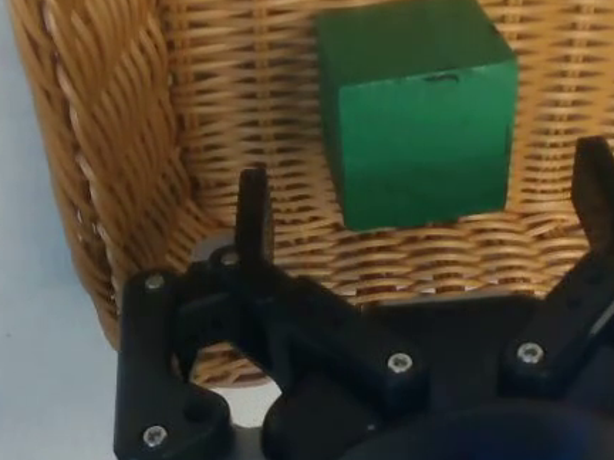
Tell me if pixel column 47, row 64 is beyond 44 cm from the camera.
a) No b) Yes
a
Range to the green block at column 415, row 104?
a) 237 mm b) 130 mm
a
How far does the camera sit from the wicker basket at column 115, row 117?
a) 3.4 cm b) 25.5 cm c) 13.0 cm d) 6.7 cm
b
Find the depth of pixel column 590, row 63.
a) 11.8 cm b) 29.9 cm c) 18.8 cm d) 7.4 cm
b
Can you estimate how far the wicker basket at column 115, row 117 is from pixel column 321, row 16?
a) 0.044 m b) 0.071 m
b
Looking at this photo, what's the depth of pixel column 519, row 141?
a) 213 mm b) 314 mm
b
